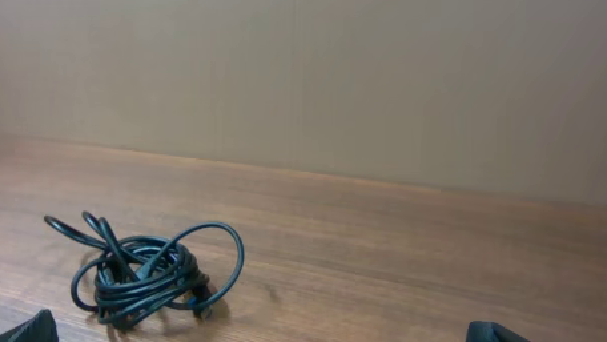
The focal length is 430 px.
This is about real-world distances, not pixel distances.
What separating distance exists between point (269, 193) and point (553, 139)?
361 millimetres

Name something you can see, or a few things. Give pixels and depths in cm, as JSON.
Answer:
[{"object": "plain beige wall", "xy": [377, 52], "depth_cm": 57.6}]

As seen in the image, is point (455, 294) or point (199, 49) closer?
point (455, 294)

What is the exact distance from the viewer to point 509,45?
533 millimetres

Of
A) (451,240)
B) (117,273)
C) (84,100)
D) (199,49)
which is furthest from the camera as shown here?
(84,100)

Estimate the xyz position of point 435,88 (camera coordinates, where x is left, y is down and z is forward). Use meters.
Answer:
(-0.168, -0.105, 0.573)

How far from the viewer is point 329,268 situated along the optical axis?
1.430ft

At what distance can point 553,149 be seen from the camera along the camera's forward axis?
56.3 centimetres

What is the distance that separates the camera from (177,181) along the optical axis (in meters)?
0.622

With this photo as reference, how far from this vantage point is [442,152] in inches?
23.69

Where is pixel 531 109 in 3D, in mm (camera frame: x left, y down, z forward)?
(-277, -74, 553)

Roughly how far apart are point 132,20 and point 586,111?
0.630 metres

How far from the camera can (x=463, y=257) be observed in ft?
1.506

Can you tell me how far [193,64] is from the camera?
653 mm

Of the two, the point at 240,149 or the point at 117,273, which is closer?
the point at 117,273

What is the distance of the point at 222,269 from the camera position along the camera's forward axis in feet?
1.407

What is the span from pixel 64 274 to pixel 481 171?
521 mm

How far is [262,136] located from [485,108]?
30.9 centimetres
